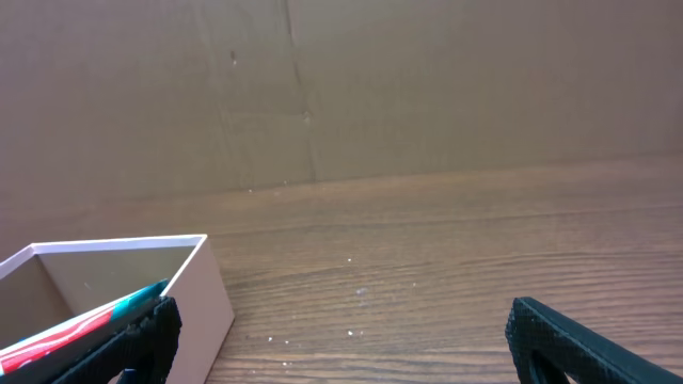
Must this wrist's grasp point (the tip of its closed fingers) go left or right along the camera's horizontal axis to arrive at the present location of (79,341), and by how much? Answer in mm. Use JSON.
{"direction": "left", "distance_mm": 52}

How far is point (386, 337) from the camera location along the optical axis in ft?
1.031

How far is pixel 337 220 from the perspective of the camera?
0.515 meters

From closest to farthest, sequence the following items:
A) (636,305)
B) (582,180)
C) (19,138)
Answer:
1. (636,305)
2. (582,180)
3. (19,138)

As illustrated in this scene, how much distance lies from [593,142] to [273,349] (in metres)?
0.605

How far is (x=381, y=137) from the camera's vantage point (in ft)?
1.970

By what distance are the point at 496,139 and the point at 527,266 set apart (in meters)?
0.282

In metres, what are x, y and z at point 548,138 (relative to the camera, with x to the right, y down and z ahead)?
(0.356, -0.089, 0.584)

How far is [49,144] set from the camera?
2.104 ft

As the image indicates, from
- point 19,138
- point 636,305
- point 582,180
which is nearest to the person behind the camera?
point 636,305

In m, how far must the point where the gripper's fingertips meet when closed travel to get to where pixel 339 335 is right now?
0.250

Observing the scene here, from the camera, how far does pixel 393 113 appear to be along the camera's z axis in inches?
22.88

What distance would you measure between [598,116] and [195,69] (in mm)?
666

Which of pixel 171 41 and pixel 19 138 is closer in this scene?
pixel 171 41

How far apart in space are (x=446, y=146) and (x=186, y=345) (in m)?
0.493

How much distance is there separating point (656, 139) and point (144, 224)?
2.858ft

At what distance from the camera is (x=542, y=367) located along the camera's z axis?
80 mm

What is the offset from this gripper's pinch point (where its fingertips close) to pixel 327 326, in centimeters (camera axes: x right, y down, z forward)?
(-1.1, 9.7, 24.0)

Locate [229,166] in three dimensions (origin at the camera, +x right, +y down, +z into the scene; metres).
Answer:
(-0.201, -0.044, 0.642)

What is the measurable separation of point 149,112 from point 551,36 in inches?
26.12

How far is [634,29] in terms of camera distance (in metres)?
0.506

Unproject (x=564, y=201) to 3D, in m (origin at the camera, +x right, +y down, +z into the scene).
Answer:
(0.317, 0.015, 0.483)

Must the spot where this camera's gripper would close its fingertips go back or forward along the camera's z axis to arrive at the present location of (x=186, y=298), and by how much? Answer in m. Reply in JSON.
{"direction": "forward", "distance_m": 0.179}

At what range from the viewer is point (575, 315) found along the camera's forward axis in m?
0.310

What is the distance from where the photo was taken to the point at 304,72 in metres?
0.560

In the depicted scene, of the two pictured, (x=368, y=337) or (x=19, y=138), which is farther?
(x=19, y=138)

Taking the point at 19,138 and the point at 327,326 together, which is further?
the point at 19,138
